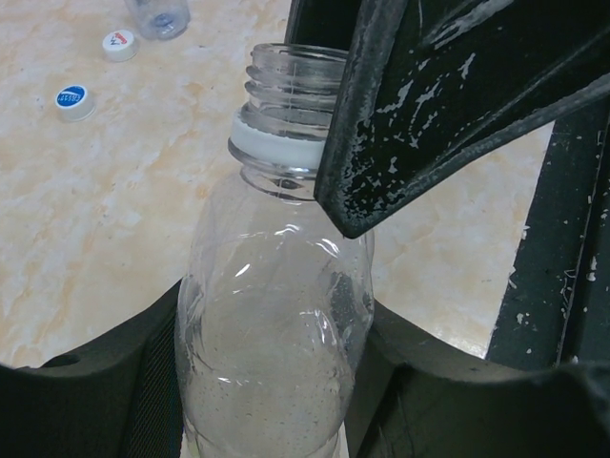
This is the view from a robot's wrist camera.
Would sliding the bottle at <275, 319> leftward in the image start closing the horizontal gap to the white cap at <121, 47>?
yes
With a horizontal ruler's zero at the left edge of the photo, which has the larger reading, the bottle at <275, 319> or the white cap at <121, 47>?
the bottle
